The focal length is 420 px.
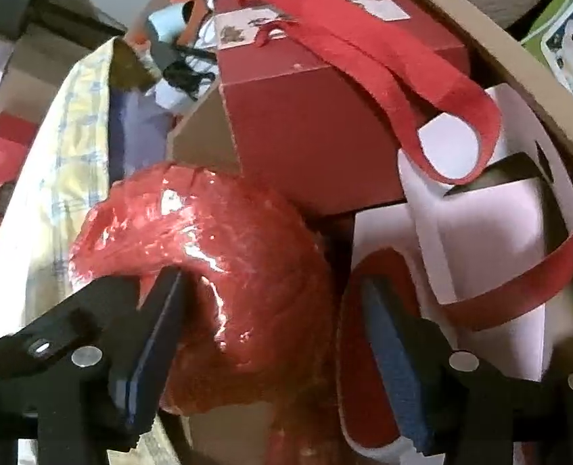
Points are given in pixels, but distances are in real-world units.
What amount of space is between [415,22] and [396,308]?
14.5cm

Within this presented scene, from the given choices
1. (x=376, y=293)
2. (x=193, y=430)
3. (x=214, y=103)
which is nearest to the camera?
(x=376, y=293)

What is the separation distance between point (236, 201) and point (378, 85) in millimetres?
76

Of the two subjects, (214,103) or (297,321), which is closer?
(297,321)

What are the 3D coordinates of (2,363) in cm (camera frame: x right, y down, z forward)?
(-8.0, 4.1, 9.6)

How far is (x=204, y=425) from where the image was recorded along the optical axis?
0.221 m

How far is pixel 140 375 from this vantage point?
7.8cm

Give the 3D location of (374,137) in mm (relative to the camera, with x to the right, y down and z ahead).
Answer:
(42, -45, 193)

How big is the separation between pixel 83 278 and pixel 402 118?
0.138m

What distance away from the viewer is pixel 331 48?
0.164 metres

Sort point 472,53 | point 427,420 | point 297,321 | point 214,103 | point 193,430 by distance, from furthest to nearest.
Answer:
point 214,103 > point 193,430 > point 472,53 > point 297,321 > point 427,420

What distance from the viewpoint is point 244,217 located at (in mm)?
134

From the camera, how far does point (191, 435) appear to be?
0.213 m

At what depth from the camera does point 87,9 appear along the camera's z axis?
0.936m

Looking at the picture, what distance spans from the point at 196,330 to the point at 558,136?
141 mm

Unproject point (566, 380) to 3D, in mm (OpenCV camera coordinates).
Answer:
(60, 35, 72)

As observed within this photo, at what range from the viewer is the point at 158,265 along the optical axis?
129 mm

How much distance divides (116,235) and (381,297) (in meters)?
0.090

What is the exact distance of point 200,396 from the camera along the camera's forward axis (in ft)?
0.430

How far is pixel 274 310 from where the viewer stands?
0.428ft

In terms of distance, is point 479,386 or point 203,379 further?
point 203,379

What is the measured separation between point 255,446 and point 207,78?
1.700 feet

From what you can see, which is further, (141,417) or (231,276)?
(231,276)
